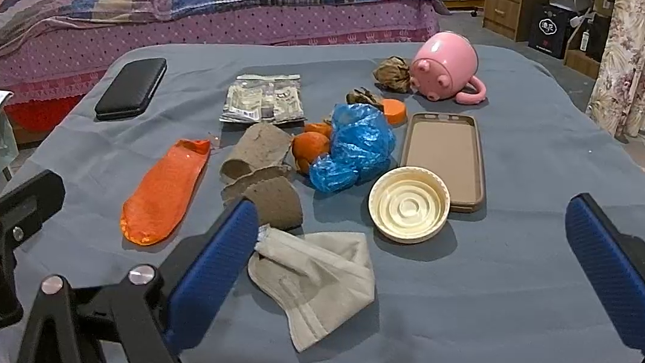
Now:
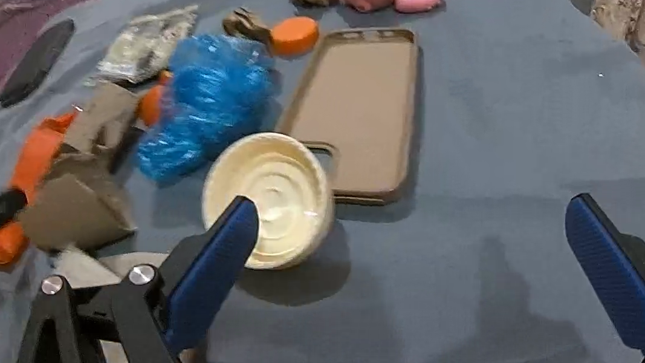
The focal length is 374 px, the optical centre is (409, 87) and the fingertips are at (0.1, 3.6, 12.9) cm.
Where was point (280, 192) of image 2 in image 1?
[415, 201]
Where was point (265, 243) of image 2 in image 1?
[408, 228]
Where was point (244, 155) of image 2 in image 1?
[393, 179]
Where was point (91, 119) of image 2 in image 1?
[260, 145]
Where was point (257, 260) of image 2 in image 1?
[406, 235]
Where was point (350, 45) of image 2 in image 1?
[429, 122]
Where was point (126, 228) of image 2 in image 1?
[301, 220]
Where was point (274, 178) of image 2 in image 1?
[410, 193]
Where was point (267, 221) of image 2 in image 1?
[406, 217]
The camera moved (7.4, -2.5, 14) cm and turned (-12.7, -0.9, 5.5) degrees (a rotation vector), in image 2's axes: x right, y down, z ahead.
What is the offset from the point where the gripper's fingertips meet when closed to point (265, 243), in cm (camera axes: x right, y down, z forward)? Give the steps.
Same point in image 1: (408, 228)
Lens distortion: too large to triangulate
Depth by eye ≈ 14.4 cm
Right of the camera ≈ -6.3 cm
Down from the camera ≈ 6.8 cm
From the fingertips = (right, down, depth) − fingertips = (-6.3, 6.8, 14.4) − (0.1, 3.6, 12.9) = (-6.4, 3.2, 1.5) cm
Would closing now pinch that exact spot? no
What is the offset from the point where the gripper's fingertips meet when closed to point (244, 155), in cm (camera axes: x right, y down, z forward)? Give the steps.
Same point in image 1: (393, 179)
Lens distortion: too large to triangulate
Depth by eye ≈ 16.3 cm
Right of the camera ≈ -7.8 cm
Down from the camera ≈ 3.2 cm
From the fingertips = (right, down, depth) − fingertips = (-7.8, 3.2, 16.3) − (0.1, 3.6, 12.9) = (-7.9, -0.4, 3.4) cm
Would closing now pinch that exact spot? no
